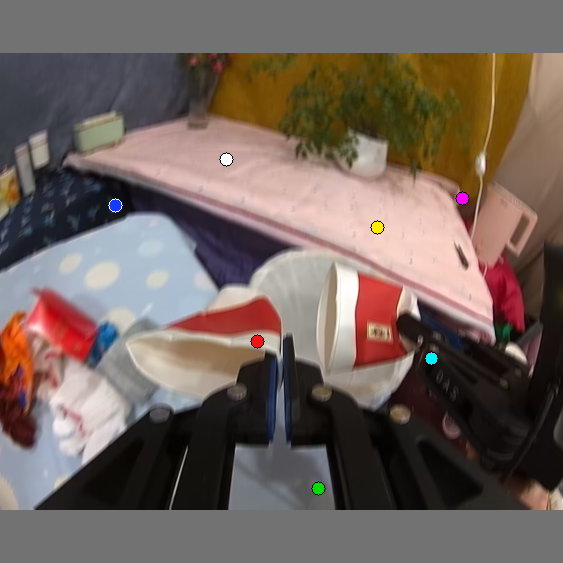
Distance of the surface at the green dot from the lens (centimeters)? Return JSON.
{"answer_cm": 18.6}
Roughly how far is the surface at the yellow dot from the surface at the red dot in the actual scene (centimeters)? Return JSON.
{"answer_cm": 45.6}
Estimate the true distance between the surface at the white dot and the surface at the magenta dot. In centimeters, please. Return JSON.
{"answer_cm": 85.9}
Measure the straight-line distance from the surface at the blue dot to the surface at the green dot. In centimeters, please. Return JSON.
{"answer_cm": 90.7}
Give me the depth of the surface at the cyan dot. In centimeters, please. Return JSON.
{"answer_cm": 12.0}
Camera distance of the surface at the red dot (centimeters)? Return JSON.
{"answer_cm": 11.4}
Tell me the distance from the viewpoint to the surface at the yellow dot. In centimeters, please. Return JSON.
{"answer_cm": 49.1}
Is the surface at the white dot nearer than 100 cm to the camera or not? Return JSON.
{"answer": true}
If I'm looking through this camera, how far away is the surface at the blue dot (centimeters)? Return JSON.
{"answer_cm": 68.6}
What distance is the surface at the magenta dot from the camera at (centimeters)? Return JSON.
{"answer_cm": 74.5}
